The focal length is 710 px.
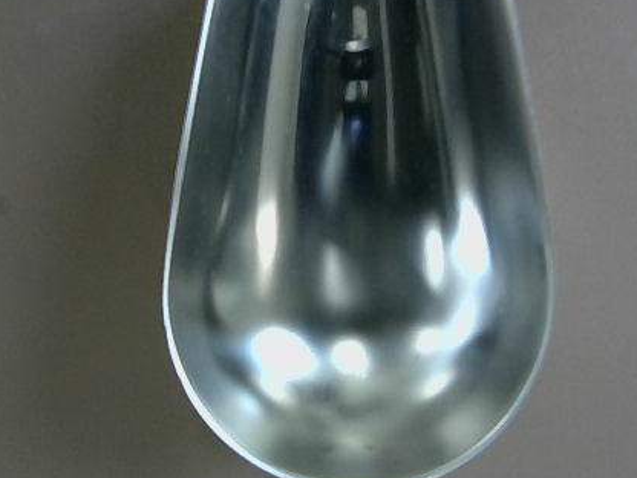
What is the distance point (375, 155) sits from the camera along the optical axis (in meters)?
0.161

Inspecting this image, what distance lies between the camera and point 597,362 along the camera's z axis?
220 mm

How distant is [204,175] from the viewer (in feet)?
0.519

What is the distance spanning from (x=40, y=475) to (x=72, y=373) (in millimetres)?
37

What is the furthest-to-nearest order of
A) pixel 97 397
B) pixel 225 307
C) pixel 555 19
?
pixel 97 397 → pixel 555 19 → pixel 225 307

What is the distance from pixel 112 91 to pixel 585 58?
131 mm

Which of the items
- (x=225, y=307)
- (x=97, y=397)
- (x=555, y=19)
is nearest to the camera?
(x=225, y=307)

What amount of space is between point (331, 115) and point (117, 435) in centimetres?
12.6

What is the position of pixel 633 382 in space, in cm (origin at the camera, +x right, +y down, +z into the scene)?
(9.6, 4.4, 22.3)

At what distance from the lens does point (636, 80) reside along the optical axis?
19.9 centimetres

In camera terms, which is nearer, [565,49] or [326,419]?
[326,419]

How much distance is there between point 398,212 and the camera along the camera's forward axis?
0.160 metres

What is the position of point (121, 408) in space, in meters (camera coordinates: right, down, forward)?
(-0.061, 0.052, 0.218)

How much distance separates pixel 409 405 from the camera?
0.161m

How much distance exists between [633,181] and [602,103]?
25 mm

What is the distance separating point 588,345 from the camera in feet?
0.718

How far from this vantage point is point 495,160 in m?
0.167

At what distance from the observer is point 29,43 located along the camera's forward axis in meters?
0.189

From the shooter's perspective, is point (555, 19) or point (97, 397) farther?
point (97, 397)

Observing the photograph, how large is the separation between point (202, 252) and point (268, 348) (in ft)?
0.086

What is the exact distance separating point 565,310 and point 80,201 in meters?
0.146

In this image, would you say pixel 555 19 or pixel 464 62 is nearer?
pixel 464 62

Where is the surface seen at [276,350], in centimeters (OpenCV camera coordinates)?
(-0.9, 2.5, 15.9)
